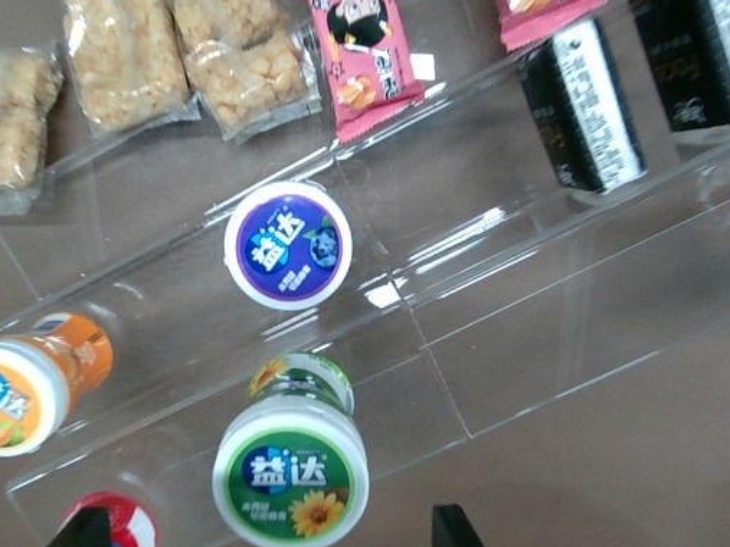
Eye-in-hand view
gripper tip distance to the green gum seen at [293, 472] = 3.6 centimeters
